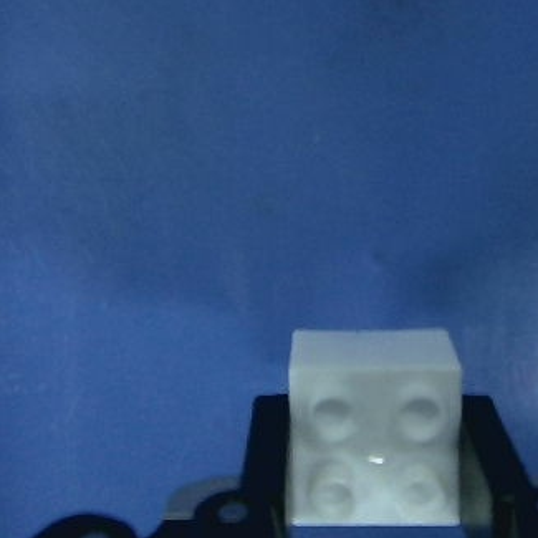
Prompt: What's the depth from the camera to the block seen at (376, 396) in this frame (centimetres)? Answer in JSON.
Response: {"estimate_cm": 14.2}

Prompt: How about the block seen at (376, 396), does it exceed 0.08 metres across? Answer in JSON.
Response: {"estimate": false}

